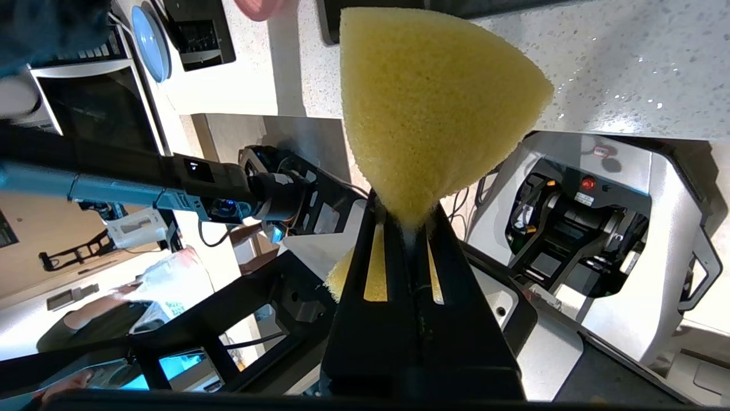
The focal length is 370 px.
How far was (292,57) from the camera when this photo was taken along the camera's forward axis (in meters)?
0.569

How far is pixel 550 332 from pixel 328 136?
5.887 feet

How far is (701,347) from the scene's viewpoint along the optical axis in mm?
1015

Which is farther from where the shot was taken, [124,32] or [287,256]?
[124,32]

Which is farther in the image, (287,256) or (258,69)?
(258,69)

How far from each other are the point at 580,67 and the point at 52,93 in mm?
1339

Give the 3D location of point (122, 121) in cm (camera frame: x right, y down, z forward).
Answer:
(-81.6, -28.4, 123.5)

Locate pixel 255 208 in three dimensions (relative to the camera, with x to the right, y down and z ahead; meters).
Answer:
(-0.178, 0.003, 0.602)

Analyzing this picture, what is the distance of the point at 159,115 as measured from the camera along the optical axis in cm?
126.5

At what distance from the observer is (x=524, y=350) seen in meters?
0.410

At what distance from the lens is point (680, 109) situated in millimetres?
250

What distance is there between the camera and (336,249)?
378 millimetres

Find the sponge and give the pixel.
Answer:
(428, 103)

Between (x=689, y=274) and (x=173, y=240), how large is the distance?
6.861 feet

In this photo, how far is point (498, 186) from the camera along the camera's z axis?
1.087 m

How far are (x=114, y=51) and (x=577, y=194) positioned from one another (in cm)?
136.7

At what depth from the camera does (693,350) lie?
3.386 ft

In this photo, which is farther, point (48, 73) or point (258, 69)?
point (48, 73)
